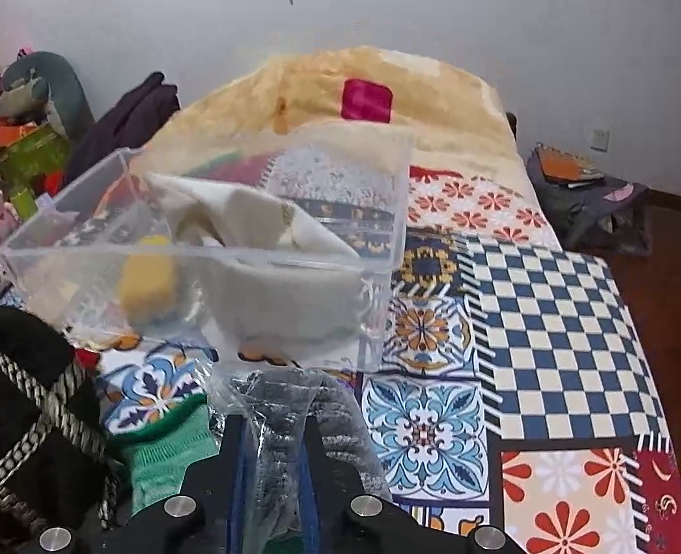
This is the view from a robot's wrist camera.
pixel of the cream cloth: column 278, row 285
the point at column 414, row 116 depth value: 64.5 cm
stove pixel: Not in the image
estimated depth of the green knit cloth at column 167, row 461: 14.0 cm
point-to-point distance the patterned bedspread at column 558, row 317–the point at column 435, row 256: 9.8 cm
